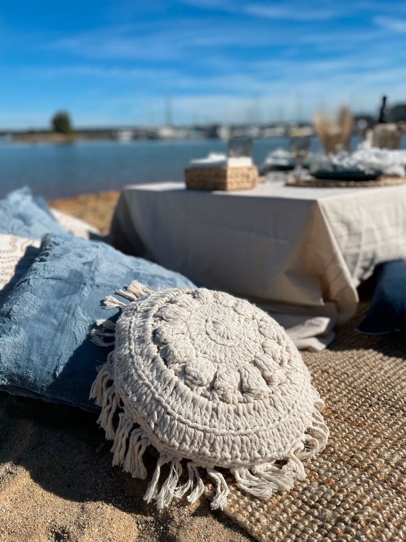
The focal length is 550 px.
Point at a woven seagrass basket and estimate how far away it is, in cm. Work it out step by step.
Pixel: (221, 178)
Edge pixels: (185, 179), (257, 177)
Apparent size = sqrt((257 - 185)**2 + (179 - 177)**2) = 72 px
Actual size ~ 23.8 cm
Distance = focal length * actual size / apparent size = 550 * 23.8 / 72 = 181.8 cm
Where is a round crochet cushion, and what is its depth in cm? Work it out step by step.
Pixel: (208, 390)
Edge pixels: (105, 324), (313, 453)
Apparent size = sqrt((313 - 105)**2 + (453 - 324)**2) = 245 px
Actual size ~ 47.2 cm
Distance = focal length * actual size / apparent size = 550 * 47.2 / 245 = 106.0 cm
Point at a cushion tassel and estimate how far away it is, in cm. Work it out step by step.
Pixel: (169, 485)
Edge pixels: (160, 510), (178, 459)
Apparent size = sqrt((178 - 160)**2 + (510 - 459)**2) = 54 px
Actual size ~ 9.8 cm
Distance = focal length * actual size / apparent size = 550 * 9.8 / 54 = 99.8 cm
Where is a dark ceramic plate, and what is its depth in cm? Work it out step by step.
Pixel: (347, 175)
Edge pixels: (312, 175), (381, 174)
Apparent size = sqrt((381 - 312)**2 + (175 - 174)**2) = 69 px
Actual size ~ 23.1 cm
Distance = focal length * actual size / apparent size = 550 * 23.1 / 69 = 184.1 cm
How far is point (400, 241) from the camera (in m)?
1.724
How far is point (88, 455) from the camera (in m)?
1.147
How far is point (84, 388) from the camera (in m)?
1.145
